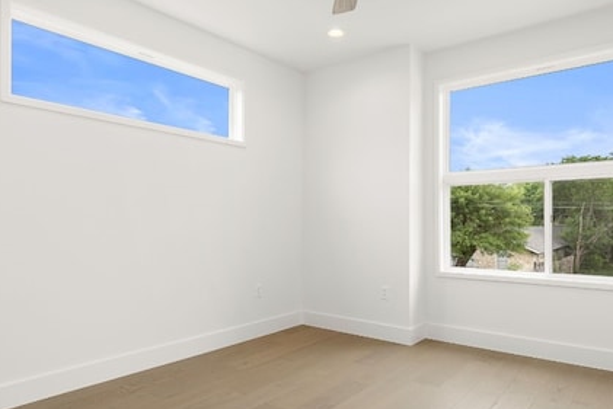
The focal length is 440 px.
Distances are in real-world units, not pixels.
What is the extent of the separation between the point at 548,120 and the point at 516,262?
1229mm

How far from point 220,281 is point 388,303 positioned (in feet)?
5.09

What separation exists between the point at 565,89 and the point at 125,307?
3.82 meters

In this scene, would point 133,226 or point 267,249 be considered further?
point 267,249

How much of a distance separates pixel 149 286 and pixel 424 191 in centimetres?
254

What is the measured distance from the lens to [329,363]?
3.39m

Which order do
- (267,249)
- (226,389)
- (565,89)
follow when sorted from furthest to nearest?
(267,249), (565,89), (226,389)

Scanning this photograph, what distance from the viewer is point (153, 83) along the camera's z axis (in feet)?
11.9

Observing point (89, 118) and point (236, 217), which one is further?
point (236, 217)

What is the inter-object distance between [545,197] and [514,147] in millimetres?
508

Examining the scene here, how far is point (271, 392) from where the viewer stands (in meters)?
2.85

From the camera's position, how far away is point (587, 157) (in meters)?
3.31

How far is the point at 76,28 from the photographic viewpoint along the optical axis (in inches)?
124

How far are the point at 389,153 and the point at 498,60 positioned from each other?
1217 millimetres

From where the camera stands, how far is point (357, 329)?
4.22 meters

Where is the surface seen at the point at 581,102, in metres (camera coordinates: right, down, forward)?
(2.20, -0.81, 3.37)

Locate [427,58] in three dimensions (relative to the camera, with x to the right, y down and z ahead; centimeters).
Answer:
(116, -138, 416)

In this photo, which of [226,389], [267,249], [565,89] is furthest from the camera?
[267,249]

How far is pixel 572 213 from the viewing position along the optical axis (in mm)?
3349

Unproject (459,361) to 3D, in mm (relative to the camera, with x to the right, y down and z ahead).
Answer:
(1215, 1249, 3321)

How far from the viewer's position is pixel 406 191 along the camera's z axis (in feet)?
12.9

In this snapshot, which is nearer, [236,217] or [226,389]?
[226,389]

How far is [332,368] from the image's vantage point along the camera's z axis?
3.26 meters
